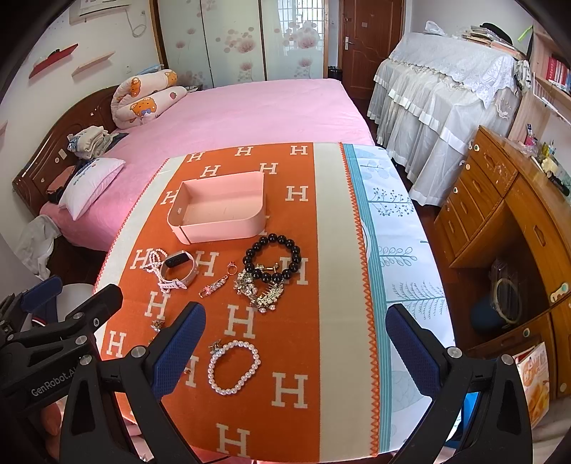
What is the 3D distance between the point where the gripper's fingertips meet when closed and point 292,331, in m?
0.200

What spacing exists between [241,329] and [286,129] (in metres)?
0.849

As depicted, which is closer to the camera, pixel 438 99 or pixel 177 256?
pixel 177 256

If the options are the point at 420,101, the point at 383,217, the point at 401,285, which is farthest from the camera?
the point at 420,101

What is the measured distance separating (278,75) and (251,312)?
3167 millimetres

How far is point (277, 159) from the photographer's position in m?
0.571

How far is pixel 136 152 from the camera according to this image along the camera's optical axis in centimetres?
99.6

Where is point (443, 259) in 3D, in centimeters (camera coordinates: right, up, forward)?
(96.3, -9.4, 118.6)

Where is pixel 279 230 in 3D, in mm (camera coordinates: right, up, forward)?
(-29, 28, 422)

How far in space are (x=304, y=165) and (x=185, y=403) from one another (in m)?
0.580

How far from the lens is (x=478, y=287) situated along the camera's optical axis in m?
1.045

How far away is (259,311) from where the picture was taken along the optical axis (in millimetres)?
326

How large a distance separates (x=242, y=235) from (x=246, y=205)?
9.0cm

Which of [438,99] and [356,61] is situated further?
[356,61]

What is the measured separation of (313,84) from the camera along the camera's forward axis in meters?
1.326

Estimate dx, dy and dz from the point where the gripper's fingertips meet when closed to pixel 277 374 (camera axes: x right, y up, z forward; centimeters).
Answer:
(-2.6, -14.6, 13.9)

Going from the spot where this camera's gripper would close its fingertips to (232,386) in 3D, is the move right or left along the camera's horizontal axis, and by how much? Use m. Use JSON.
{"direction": "left", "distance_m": 0.090}

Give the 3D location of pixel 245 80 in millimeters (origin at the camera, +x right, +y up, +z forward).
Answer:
(-701, 2327, 2393)

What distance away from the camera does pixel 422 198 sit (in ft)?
4.552

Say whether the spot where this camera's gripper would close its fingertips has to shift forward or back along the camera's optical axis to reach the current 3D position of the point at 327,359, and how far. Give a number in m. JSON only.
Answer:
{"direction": "forward", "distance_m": 0.150}

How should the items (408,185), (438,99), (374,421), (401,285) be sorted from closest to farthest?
1. (374,421)
2. (401,285)
3. (438,99)
4. (408,185)

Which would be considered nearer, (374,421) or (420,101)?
(374,421)

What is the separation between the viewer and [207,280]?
1.180 ft

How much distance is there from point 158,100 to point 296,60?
6.052 feet

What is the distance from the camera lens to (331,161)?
0.554 meters

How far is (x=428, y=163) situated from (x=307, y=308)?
137.7 centimetres

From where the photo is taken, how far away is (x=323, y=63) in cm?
216.0
